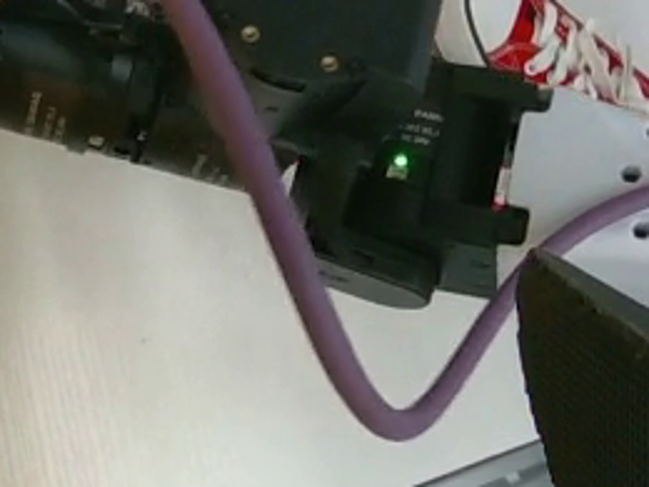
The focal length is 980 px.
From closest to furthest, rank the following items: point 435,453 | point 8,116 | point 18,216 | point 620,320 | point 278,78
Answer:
point 620,320, point 278,78, point 8,116, point 18,216, point 435,453

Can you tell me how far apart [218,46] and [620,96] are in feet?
1.463

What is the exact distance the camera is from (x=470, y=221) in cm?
31.7

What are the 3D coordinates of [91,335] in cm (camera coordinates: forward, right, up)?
(47.2, -11.3, -4.4)

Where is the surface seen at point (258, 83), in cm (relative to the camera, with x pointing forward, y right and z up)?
(25.2, -1.7, 4.2)

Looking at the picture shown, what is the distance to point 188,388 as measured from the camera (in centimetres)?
49.9

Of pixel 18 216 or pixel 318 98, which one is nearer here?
pixel 318 98

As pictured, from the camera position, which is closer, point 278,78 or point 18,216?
point 278,78

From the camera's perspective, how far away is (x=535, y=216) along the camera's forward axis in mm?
315

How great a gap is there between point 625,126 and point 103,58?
16.7 centimetres

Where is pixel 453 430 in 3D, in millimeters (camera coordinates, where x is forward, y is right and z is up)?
(594, 74, -108)

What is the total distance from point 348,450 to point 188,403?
3.99 inches

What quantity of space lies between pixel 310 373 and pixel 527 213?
25.1cm

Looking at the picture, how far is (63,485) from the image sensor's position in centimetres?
45.8

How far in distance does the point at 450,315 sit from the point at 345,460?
0.365 ft

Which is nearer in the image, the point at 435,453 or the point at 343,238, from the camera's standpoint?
the point at 343,238

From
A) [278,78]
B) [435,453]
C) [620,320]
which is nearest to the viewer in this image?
[620,320]

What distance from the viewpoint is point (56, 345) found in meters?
0.462

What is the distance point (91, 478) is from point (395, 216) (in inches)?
9.10

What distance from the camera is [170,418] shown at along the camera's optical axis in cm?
49.2

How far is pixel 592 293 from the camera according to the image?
0.408ft

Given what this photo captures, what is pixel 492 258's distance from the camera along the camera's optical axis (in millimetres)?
319

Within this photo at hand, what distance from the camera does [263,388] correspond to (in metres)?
0.524
